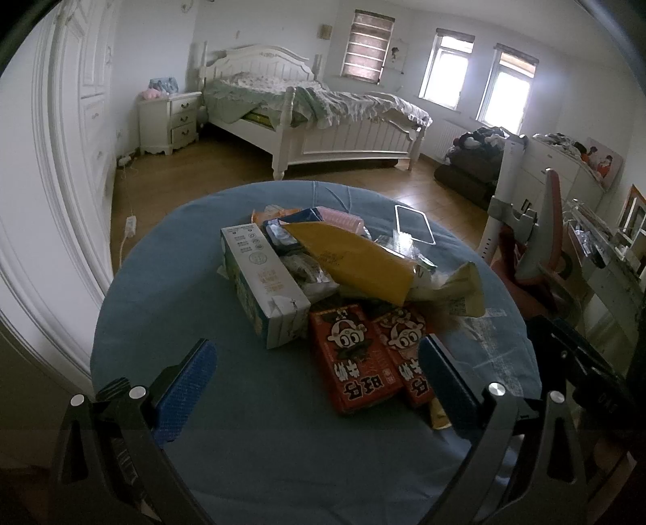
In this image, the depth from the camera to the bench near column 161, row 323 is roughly 0.187 meters.
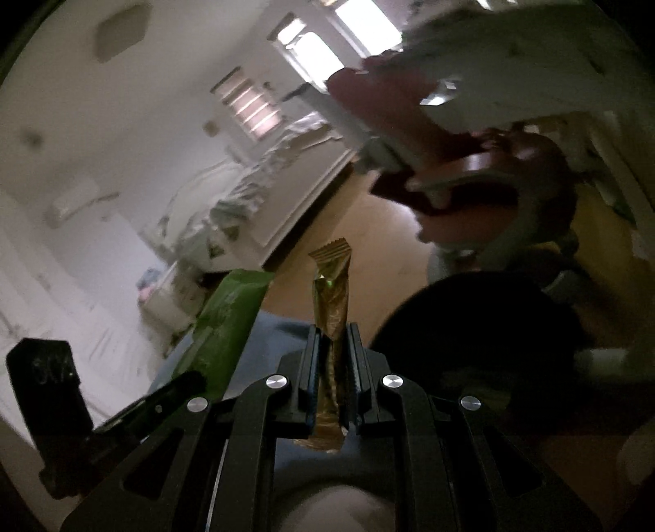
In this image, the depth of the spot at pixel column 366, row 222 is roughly 1.638 meters.
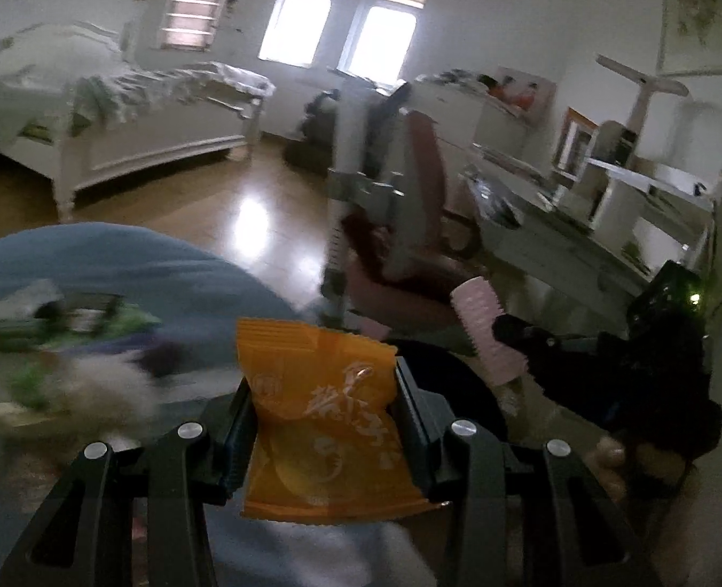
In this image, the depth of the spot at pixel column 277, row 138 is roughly 3.370 meters.
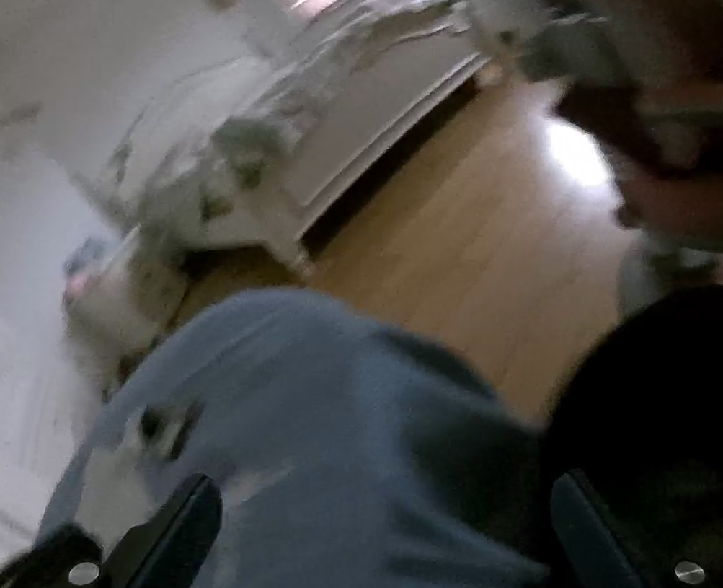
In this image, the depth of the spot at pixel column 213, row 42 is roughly 3.311 meters.
